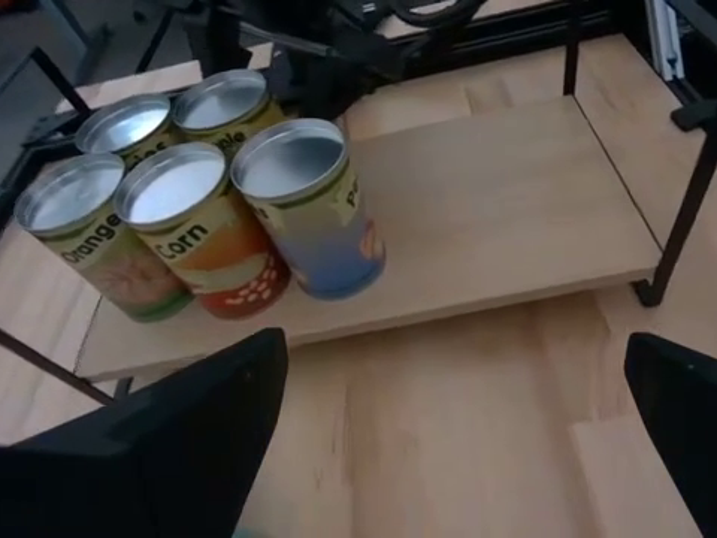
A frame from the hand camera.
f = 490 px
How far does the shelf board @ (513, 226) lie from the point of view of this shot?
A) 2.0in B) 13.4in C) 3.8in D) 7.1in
B)
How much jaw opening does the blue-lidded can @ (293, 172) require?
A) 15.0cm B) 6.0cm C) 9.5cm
B)
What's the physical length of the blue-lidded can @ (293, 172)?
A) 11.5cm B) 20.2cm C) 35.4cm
A)
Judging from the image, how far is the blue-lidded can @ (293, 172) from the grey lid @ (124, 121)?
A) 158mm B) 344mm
A)
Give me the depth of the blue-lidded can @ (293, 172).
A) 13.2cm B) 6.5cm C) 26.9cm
C)
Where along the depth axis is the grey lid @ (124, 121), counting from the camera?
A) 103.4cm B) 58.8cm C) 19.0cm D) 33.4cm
D)
